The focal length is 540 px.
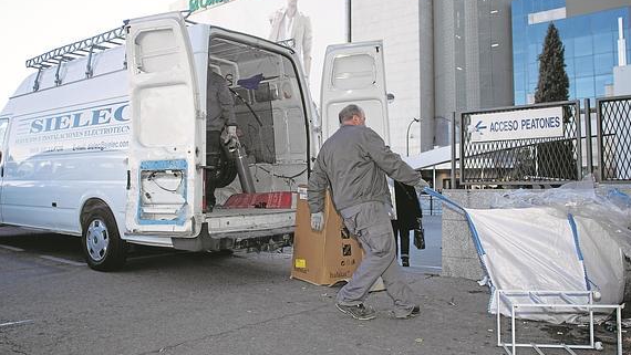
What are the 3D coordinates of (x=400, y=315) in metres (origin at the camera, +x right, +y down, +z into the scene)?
(0.69, 1.13, 4.37)

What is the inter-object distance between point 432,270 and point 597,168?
2.24 meters

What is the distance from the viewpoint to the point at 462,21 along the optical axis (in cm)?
5078

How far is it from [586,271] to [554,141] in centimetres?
197

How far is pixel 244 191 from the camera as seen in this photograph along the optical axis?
719 cm

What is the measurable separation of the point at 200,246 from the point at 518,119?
3.57m

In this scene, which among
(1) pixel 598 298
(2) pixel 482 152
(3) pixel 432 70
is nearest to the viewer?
(1) pixel 598 298

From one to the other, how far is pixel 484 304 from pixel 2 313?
4.20 metres

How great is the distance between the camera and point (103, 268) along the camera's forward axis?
20.8ft

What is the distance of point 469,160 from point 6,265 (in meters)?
6.01

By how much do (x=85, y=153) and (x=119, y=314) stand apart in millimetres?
2772

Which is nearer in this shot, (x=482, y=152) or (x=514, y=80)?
(x=482, y=152)

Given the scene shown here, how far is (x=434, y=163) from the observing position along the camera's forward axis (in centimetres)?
1601

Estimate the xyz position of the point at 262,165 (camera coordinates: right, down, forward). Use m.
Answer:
(-0.74, -0.17, 7.62)

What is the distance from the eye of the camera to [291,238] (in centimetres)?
630

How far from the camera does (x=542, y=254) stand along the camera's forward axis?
412cm

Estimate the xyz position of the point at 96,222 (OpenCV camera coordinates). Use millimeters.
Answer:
(-2547, 529, 6305)

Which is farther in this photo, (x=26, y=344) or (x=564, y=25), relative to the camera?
(x=564, y=25)

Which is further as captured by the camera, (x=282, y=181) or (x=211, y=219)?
(x=282, y=181)

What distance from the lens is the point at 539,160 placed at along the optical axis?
564 cm

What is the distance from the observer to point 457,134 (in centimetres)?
628

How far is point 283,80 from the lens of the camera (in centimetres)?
721

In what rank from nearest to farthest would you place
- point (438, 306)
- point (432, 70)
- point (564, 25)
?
point (438, 306)
point (564, 25)
point (432, 70)
